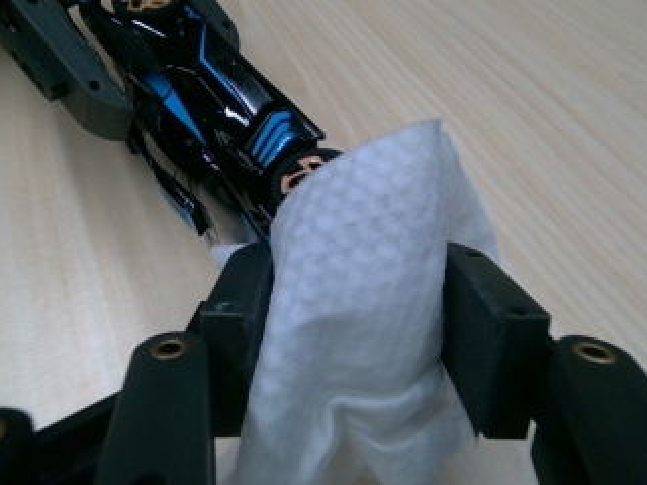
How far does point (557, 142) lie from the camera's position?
0.203 meters

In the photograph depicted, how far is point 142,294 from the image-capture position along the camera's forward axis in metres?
0.146

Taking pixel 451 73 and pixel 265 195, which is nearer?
pixel 265 195

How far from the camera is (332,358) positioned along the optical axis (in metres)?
0.079

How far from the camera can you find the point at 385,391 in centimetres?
8.3

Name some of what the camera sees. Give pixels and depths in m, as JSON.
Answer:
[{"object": "white wipe", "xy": [368, 294], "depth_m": 0.078}]

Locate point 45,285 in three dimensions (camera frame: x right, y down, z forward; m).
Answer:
(-0.095, 0.015, 0.145)

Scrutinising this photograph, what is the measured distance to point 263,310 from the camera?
0.262 ft

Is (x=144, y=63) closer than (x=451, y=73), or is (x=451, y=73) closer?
(x=144, y=63)

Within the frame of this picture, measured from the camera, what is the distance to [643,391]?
0.196 ft

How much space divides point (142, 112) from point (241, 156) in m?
0.046

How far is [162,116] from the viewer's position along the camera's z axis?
14.2 cm

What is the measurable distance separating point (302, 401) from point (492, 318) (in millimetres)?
36

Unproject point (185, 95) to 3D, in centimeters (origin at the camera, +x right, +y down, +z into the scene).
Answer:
(-4.4, -4.7, 13.9)

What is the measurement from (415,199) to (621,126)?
0.618 ft

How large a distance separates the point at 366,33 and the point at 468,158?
0.101 m

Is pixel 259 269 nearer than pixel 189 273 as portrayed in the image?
Yes

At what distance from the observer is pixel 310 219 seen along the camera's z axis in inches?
3.18
